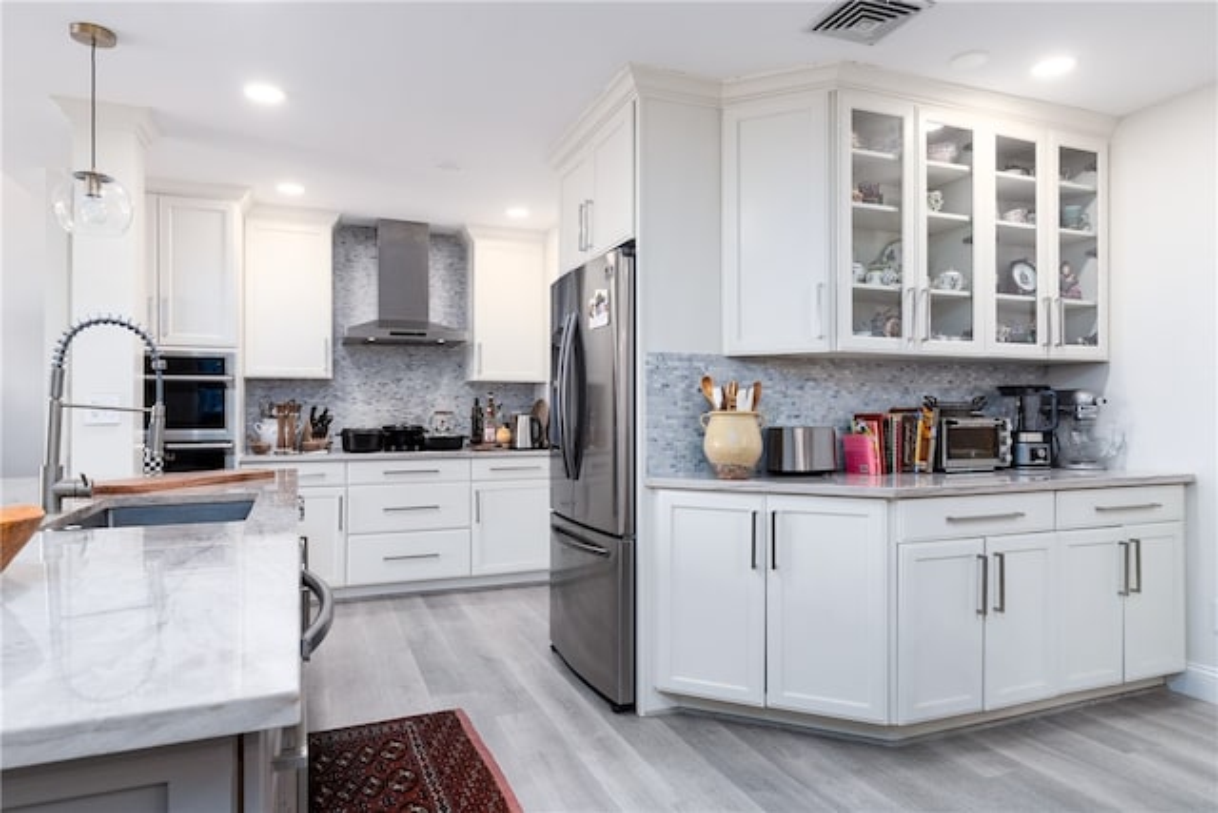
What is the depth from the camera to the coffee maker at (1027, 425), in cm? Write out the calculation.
Edge pixels: (1028, 384), (1028, 467)
True size across the view ≈ 38.7 cm
Size in the image = 467 − 384 = 83 px
Focal length ≈ 720 px
Distance from the camera = focal length × true size ÷ size in the image = 720 × 38.7 ÷ 83 = 335.7 cm
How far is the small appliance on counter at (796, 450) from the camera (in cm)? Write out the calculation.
Edge pixels: (764, 450), (837, 450)
True size across the view ≈ 29.4 cm
Size in the image = 837 − 764 = 73 px
Distance from the camera = focal length × true size ÷ size in the image = 720 × 29.4 ÷ 73 = 290.0 cm
